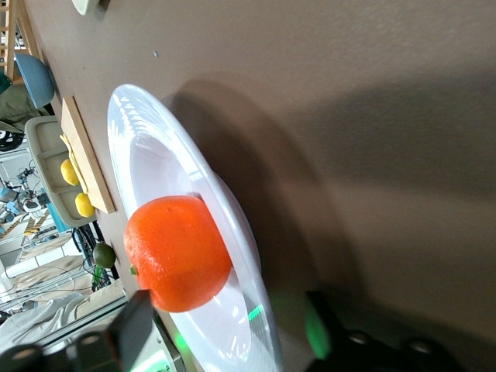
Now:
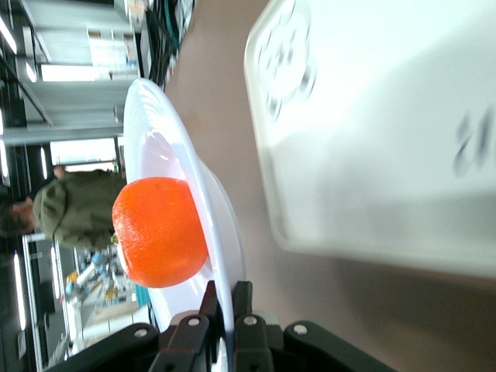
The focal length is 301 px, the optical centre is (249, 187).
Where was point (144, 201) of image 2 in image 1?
moved
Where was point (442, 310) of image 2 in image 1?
out of view
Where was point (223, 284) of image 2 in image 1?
moved
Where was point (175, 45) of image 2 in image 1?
out of view
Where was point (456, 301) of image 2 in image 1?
out of view
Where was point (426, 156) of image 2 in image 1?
out of view
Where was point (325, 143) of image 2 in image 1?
out of view
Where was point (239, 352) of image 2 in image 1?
on the gripper
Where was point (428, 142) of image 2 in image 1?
out of view
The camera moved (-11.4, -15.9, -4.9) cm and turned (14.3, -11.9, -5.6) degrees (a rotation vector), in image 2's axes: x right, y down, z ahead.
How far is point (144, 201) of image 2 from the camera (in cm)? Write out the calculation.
Match in image 1: it moved, so can't triangulate
Estimated depth ≈ 17.0 cm
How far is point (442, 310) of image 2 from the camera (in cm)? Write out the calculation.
Match in image 1: out of view, so can't triangulate
Estimated depth ≈ 19.9 cm
